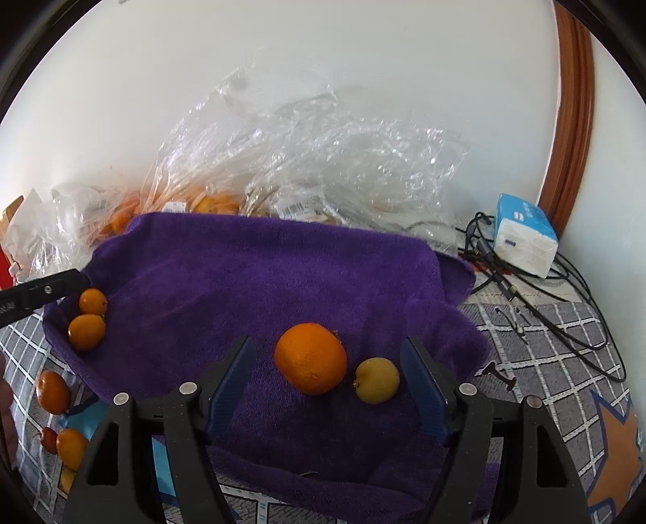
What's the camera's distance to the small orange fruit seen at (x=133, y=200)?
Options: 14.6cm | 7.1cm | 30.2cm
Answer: 30.2cm
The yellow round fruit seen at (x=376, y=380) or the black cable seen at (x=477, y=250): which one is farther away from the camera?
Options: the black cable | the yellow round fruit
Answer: the black cable
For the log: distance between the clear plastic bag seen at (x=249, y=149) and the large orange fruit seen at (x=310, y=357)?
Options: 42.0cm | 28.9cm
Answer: 28.9cm
